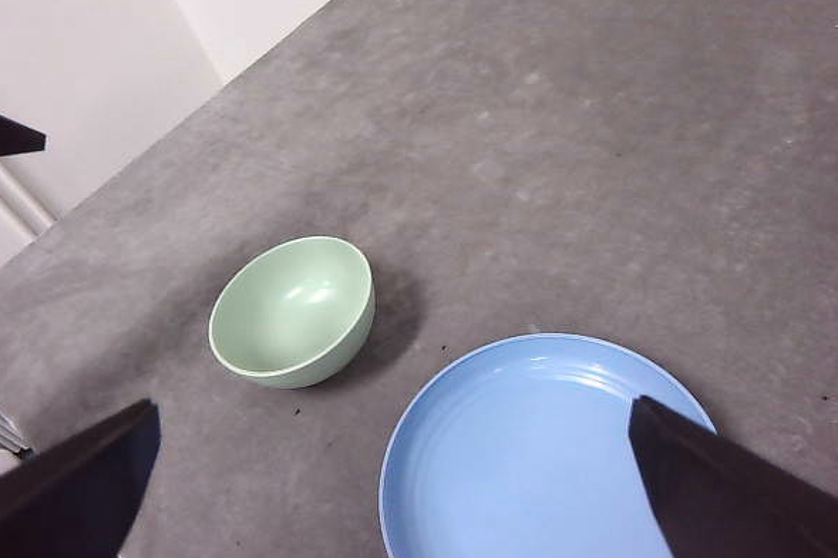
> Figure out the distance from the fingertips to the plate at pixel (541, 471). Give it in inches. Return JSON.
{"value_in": 12.1}
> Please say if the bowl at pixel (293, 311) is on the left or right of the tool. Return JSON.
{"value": "left"}
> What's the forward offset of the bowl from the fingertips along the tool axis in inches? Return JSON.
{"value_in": 15.9}
